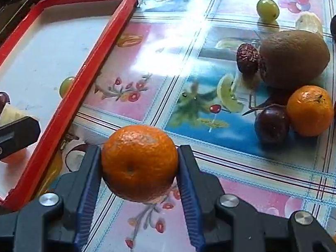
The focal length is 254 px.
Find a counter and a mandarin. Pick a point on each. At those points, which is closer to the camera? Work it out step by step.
Counter: pixel (264, 189), depth ≈ 14.6 cm
Mandarin: pixel (139, 163), depth ≈ 10.6 cm
Depths: 10.6 < 14.6
Closer to the camera: mandarin
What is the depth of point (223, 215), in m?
0.073
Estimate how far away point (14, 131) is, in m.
0.150
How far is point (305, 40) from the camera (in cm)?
15.2
